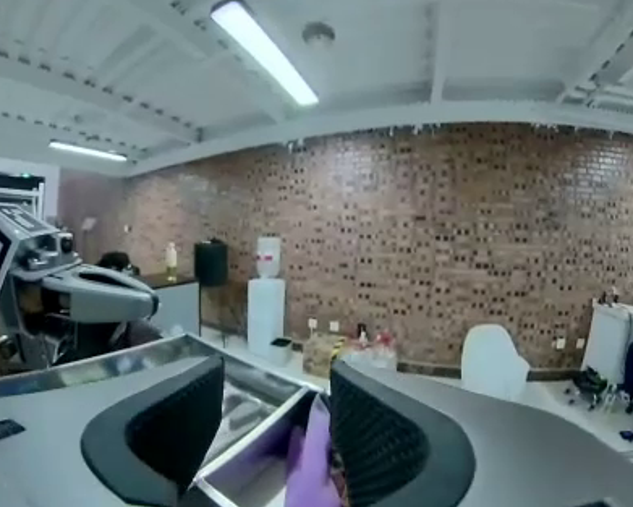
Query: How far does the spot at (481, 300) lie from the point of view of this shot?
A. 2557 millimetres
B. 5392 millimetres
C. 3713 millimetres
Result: A. 2557 millimetres
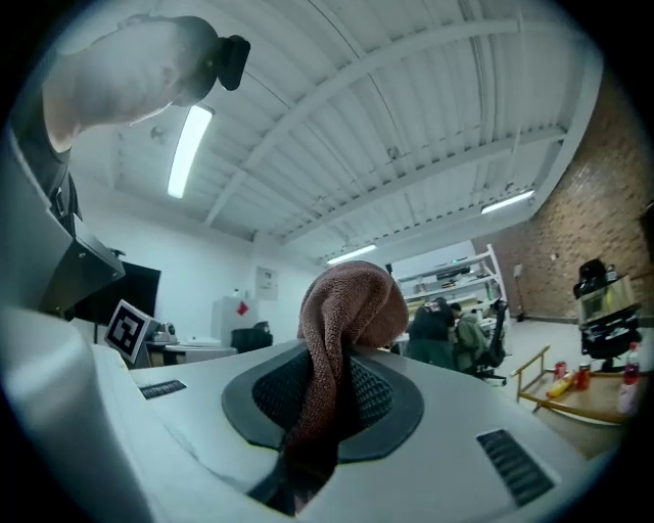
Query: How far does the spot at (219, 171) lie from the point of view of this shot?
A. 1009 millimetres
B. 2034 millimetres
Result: B. 2034 millimetres
